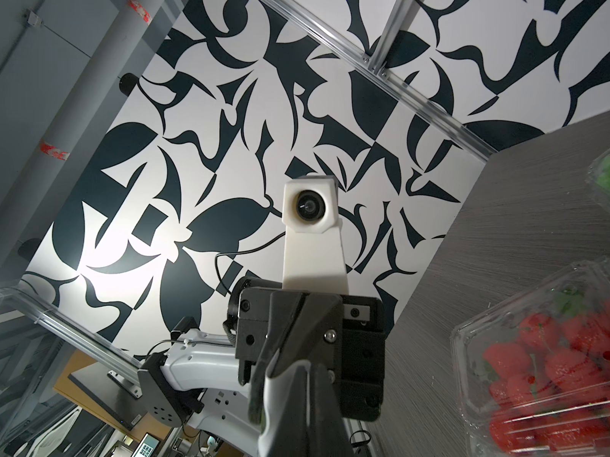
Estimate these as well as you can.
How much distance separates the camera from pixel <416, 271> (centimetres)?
74 centimetres or so.
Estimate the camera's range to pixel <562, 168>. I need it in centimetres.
Roughly 45 centimetres from the viewpoint.
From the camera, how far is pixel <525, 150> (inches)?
It's about 22 inches away.
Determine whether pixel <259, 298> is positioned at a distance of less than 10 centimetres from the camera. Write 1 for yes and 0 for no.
0
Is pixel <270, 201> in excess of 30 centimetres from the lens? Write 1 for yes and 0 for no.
1
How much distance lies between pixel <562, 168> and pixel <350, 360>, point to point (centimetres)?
approx 55 centimetres
